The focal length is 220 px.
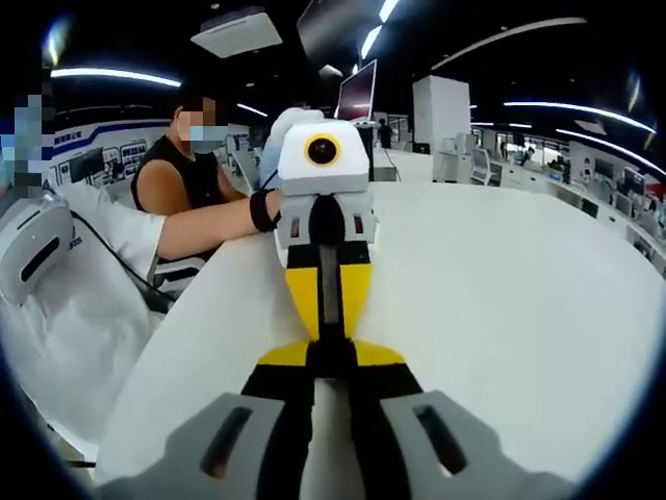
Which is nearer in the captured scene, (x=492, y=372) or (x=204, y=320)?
(x=492, y=372)

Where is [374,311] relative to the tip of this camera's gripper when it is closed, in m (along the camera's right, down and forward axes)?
(0.023, -0.004, 0.044)

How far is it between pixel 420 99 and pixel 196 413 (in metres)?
5.751

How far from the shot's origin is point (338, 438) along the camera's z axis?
0.085m

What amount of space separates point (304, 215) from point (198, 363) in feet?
0.477

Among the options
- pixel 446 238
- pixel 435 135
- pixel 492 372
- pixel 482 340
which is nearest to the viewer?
pixel 492 372

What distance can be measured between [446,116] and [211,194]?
489.9 centimetres

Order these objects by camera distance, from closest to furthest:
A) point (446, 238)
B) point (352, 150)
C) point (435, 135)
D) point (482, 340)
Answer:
1. point (482, 340)
2. point (352, 150)
3. point (446, 238)
4. point (435, 135)

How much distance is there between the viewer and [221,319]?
0.162m

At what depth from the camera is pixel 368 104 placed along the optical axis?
0.620 metres

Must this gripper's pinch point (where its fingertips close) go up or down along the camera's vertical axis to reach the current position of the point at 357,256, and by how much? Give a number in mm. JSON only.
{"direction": "up", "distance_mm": 50}

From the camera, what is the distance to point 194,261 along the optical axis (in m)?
0.506

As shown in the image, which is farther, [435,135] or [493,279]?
[435,135]

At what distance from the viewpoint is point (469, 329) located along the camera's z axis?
0.464ft

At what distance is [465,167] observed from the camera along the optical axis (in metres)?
3.110

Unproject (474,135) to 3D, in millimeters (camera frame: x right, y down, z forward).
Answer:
(2602, -2080, 3024)

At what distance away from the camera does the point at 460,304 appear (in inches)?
6.57

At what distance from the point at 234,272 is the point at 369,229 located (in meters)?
0.154

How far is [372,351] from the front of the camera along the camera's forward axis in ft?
0.319

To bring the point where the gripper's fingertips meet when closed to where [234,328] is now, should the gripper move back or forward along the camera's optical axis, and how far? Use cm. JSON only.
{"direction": "forward", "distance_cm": 2.6}

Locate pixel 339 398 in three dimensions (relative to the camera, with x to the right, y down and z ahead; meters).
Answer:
(0.004, 0.088, 0.108)

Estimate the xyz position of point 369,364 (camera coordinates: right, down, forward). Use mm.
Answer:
(17, 51, 86)

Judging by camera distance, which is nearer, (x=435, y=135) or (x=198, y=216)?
(x=198, y=216)

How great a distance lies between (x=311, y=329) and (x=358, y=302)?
3.4cm

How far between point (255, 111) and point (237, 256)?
6.407 meters

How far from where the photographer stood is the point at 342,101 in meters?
0.783

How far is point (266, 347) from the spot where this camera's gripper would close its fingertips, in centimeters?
6.1
